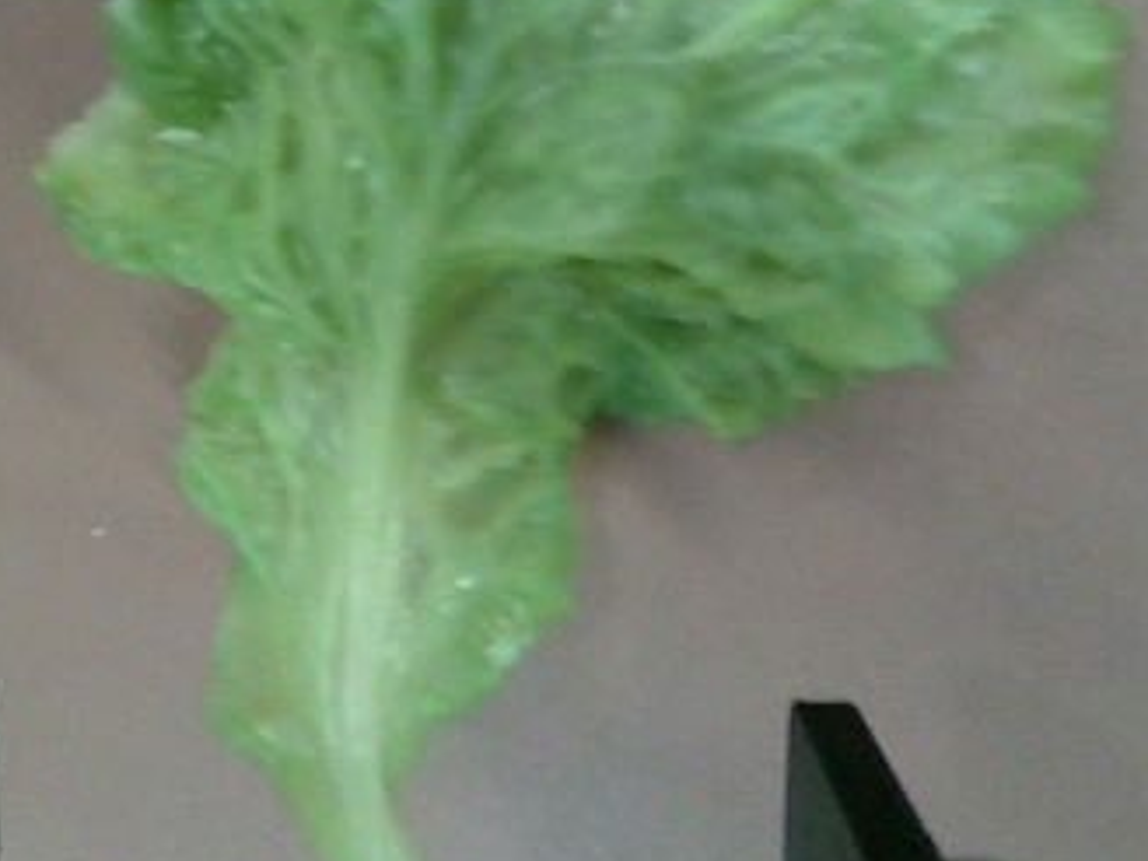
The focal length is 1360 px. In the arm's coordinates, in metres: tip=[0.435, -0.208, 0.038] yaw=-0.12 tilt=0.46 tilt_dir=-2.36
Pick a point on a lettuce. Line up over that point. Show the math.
Lettuce: at (610, 19)
Where the gripper would land: (436, 656)
Error right in the picture ≈ 0.017 m
Error up in the picture ≈ 0.084 m
Picture right, in the arm's axes = (cos(yaw), sin(yaw)) = (cos(-0.12), sin(-0.12)) = (0.993, -0.120)
Picture up, in the arm's axes = (-sin(yaw), cos(yaw)) = (0.120, 0.993)
Move = error right × picture right + error up × picture up = 0.017 × (0.993, -0.120) + 0.084 × (0.120, 0.993) = (0.027, 0.081) m
Target = tip + move = (0.435, -0.208) + (0.027, 0.081) = (0.462, -0.127) m
Distance to move = √(0.027² + 0.081²) = 0.085 m
Lined up before moving (within 0.02 m)? 0.085 ≥ 0.02, so no
